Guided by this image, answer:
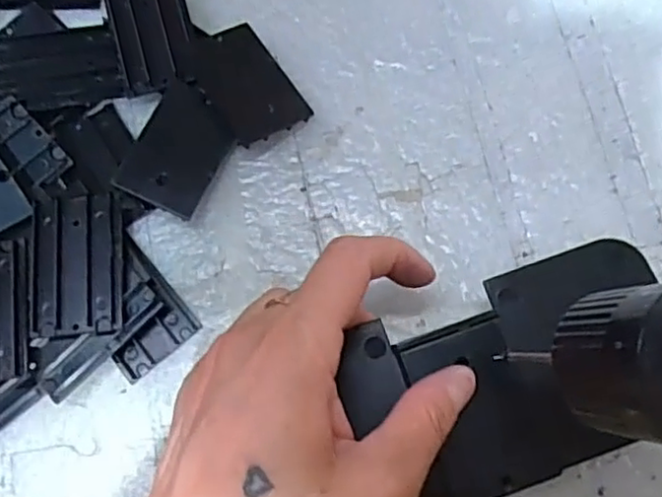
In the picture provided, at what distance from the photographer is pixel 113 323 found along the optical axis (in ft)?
0.854

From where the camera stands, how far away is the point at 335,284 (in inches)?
8.17

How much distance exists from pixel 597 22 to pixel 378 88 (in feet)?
0.338

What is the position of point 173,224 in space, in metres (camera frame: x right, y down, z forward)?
(-0.067, -0.010, 0.286)

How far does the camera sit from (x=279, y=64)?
11.91 inches

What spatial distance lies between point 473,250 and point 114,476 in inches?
6.62

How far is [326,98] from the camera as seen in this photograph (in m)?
0.298

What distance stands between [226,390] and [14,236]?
0.407ft

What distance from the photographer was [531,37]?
30.3 centimetres

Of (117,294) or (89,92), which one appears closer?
(117,294)

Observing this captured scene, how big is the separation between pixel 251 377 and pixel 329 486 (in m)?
0.038

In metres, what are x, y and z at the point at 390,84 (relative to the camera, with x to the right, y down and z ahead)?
(0.027, -0.073, 0.300)

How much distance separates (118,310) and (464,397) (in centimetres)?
13.5

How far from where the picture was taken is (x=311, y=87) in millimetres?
300

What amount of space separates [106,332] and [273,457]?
10.8cm

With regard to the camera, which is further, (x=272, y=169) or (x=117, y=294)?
(x=272, y=169)

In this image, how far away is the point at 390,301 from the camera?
0.904 feet

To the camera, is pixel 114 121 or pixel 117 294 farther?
pixel 114 121

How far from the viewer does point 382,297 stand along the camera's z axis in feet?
0.903

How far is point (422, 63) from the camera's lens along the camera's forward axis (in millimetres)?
302

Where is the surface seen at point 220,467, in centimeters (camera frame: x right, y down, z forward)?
(-3.1, 6.1, 18.6)
